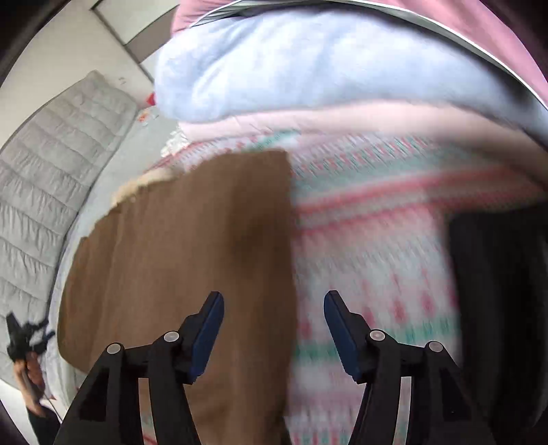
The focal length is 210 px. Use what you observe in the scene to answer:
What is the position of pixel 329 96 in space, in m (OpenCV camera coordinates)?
(0.072, -0.187, 0.224)

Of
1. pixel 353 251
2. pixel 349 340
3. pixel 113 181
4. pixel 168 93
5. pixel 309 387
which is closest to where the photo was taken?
pixel 349 340

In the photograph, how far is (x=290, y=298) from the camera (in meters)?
0.192

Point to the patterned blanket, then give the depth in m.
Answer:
(373,246), 0.190 m

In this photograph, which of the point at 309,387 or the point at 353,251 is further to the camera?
the point at 353,251

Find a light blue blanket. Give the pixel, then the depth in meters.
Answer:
(308,65), 0.201 meters

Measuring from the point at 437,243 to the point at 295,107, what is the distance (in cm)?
25.4

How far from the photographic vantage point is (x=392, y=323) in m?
0.153

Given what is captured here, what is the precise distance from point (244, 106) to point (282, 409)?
0.395 metres

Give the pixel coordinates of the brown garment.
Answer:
[192, 253]

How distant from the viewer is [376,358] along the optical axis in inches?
2.49

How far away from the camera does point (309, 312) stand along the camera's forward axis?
0.616ft

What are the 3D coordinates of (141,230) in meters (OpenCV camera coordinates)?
(-0.190, -0.012, 0.258)

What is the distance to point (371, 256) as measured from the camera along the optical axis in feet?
0.615

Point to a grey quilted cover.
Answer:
[51, 154]

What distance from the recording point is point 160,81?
10.04 inches

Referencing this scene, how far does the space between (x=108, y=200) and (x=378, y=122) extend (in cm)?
72.8

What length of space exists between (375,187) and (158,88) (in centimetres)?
39.5

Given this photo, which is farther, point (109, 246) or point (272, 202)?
point (109, 246)

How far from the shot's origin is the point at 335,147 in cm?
26.9

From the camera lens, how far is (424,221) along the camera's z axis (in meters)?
0.179
